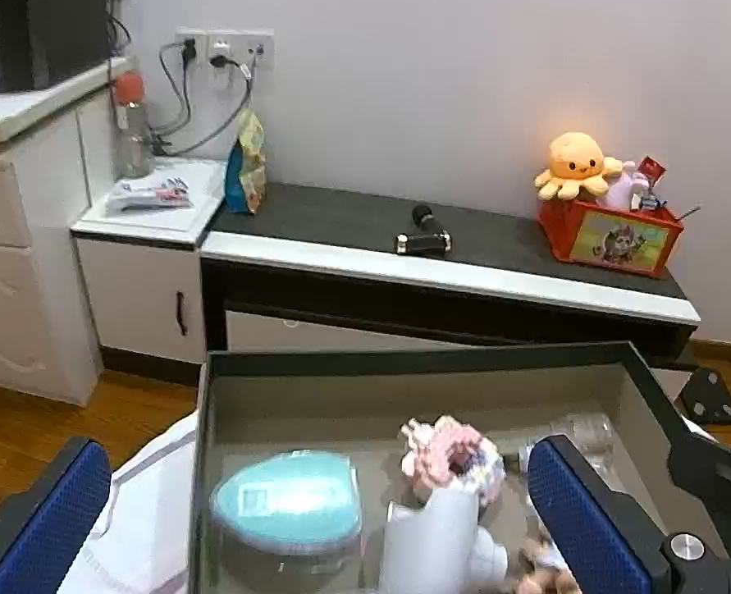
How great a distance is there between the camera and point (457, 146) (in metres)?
1.222

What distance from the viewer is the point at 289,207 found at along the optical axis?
3.874 ft

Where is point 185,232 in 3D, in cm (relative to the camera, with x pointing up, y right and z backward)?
(13.2, -36.5, -98.2)

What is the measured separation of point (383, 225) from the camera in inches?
45.92

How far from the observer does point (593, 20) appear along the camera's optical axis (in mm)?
1007

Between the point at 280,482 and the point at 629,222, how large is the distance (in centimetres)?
112.0

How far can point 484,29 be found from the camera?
3.442 ft

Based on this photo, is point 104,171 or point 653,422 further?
point 104,171

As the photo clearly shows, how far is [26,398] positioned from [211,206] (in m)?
0.705

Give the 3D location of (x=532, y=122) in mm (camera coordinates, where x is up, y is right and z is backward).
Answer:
(434, 426, -1174)

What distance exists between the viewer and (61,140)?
864 mm

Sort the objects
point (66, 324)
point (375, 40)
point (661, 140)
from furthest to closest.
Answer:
point (661, 140), point (375, 40), point (66, 324)

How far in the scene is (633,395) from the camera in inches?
12.16

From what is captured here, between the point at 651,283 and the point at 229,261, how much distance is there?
3.320 ft

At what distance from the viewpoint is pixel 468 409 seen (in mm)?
314

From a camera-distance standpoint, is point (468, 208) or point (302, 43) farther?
point (468, 208)

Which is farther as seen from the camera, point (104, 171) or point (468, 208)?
point (468, 208)

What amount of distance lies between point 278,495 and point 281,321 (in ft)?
2.868

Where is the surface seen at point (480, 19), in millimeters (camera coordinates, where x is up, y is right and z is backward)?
(643, 282, -1034)

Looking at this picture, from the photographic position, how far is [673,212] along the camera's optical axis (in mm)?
1285

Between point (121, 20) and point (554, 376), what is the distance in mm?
1270

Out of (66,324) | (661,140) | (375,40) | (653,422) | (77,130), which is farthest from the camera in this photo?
(661,140)

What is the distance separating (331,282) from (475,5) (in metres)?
0.725
